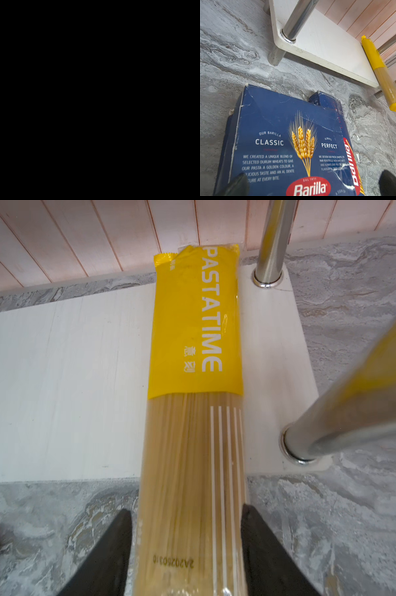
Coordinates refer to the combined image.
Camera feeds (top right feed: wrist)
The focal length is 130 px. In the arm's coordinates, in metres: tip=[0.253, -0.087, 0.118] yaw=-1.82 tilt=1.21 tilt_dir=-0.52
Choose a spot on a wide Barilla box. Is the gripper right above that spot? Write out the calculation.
Wide Barilla box: pixel (270, 144)
Where the gripper would land: (287, 186)
Offset right in the image: about -0.021 m
Offset up in the image: about 0.032 m
Image right, in the arm's axes = (cos(yaw), sin(yaw)) = (cos(-1.82), sin(-1.82)) = (-0.247, -0.969)
Image up, in the arm's axes = (-sin(yaw), cos(yaw)) = (0.969, -0.247)
Move = offset right * image right + offset up * image up = -0.021 * (-0.247, -0.969) + 0.032 * (0.969, -0.247) = (0.036, 0.012) m
Target = tip + move = (0.253, -0.087) + (0.036, 0.012) = (0.289, -0.075) m
Length of the move = sqrt(0.036^2 + 0.012^2) = 0.038 m
Lined up (within 0.02 m)? 0.038 >= 0.02, so no
